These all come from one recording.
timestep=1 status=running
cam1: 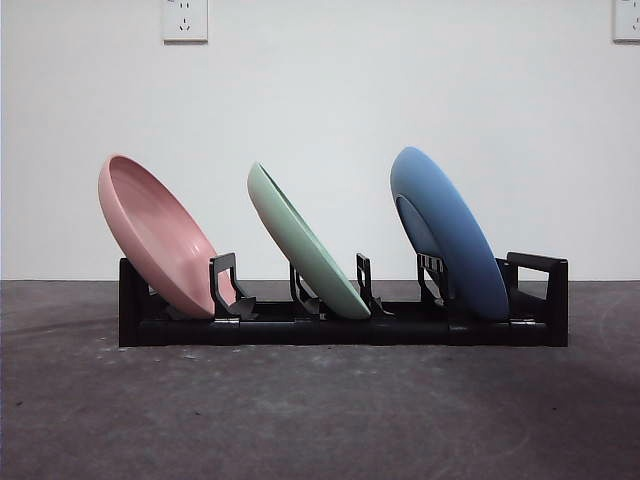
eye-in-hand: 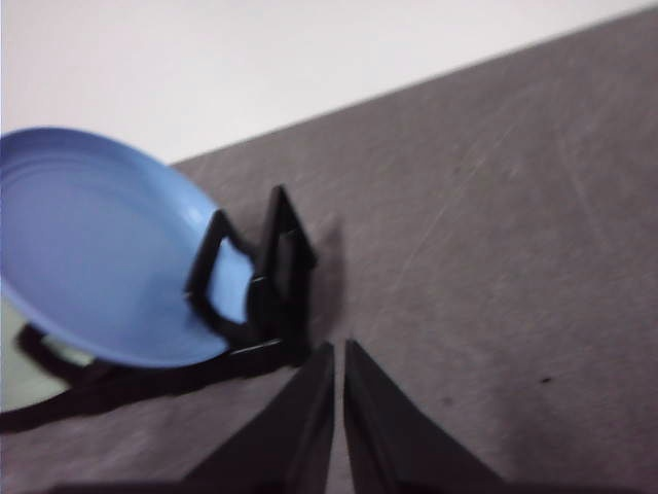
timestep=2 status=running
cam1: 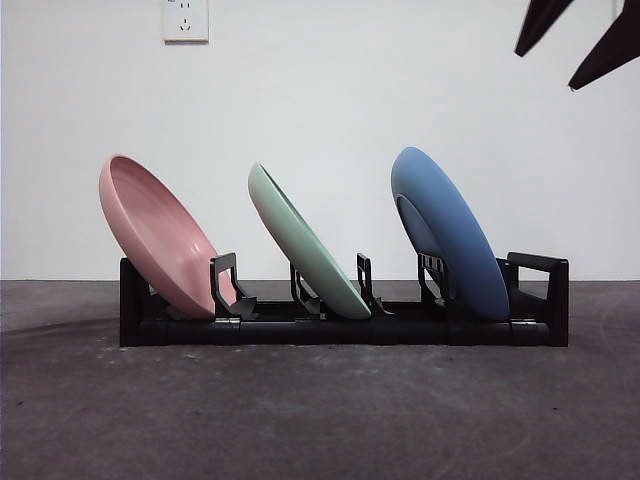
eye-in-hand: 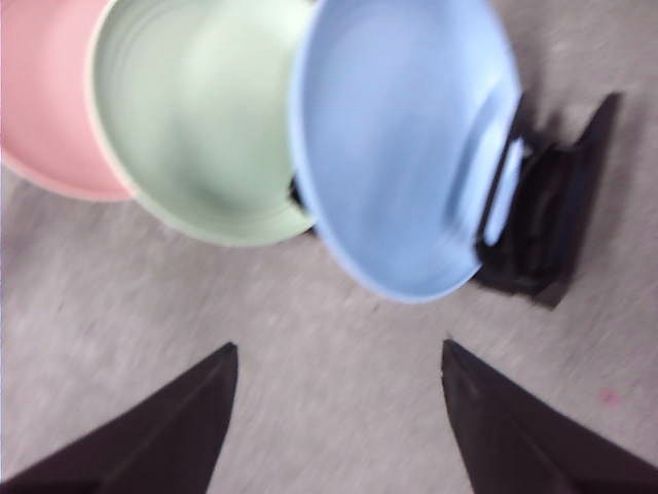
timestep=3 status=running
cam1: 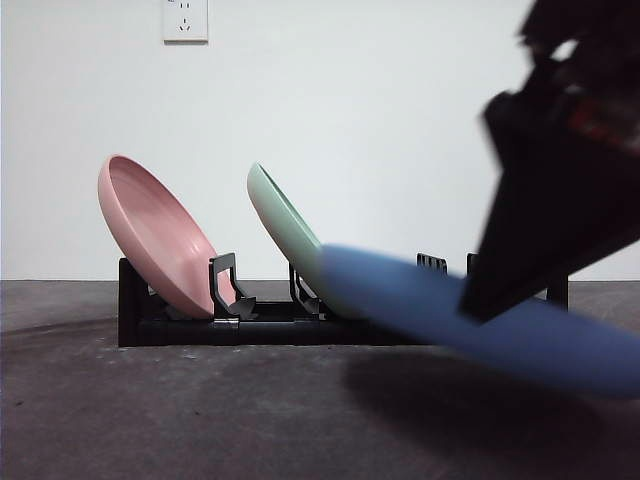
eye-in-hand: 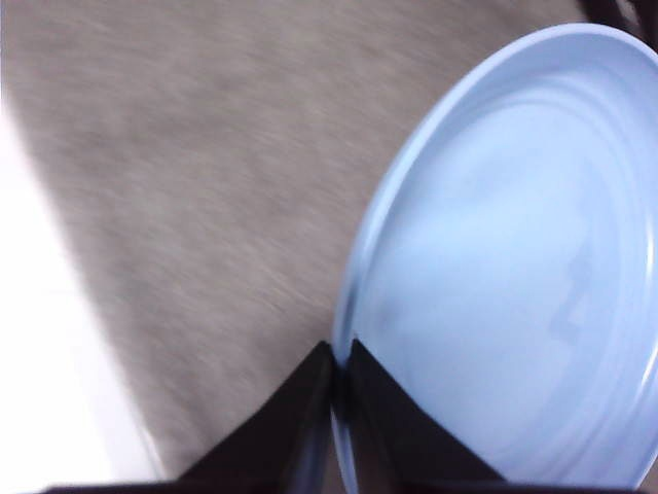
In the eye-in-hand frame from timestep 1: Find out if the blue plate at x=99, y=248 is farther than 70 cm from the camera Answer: No.
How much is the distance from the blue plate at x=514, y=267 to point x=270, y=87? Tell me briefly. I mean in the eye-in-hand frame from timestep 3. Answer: As the crow flies, the blue plate at x=514, y=267 to point x=270, y=87 is 13.0 cm.
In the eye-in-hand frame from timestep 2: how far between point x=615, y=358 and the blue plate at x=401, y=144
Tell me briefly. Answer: The estimated distance from the blue plate at x=401, y=144 to point x=615, y=358 is 19.2 cm.
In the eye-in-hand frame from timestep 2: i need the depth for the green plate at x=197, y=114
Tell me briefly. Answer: The camera sees the green plate at x=197, y=114 at a depth of 33.1 cm.
